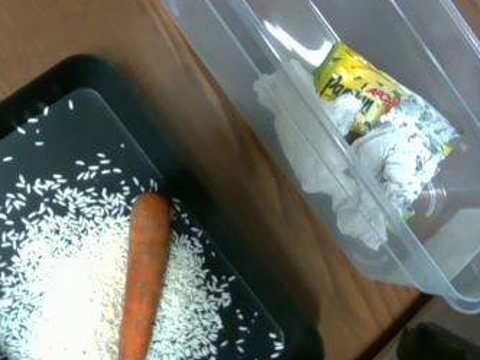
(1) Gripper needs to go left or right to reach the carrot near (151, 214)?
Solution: Left.
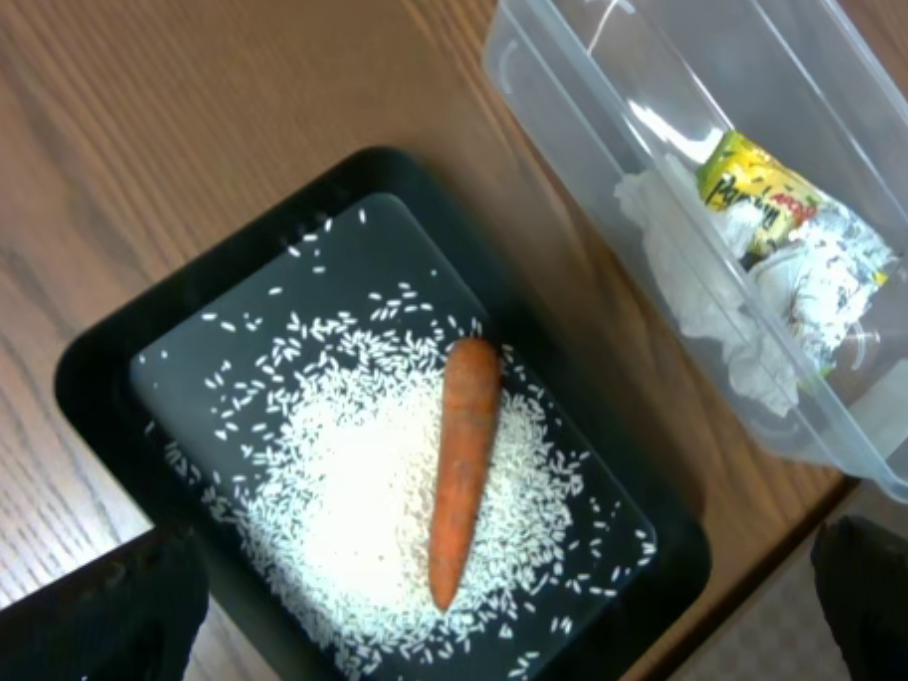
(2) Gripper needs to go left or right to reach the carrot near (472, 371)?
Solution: Left.
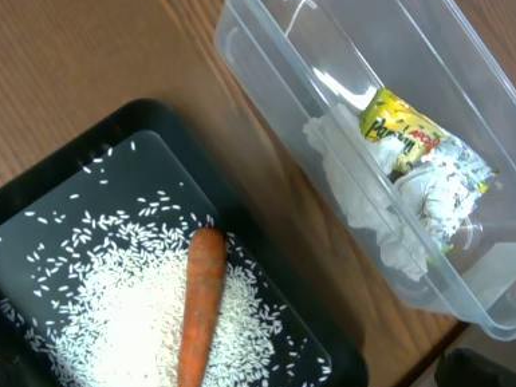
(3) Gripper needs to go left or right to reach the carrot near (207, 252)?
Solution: Left.
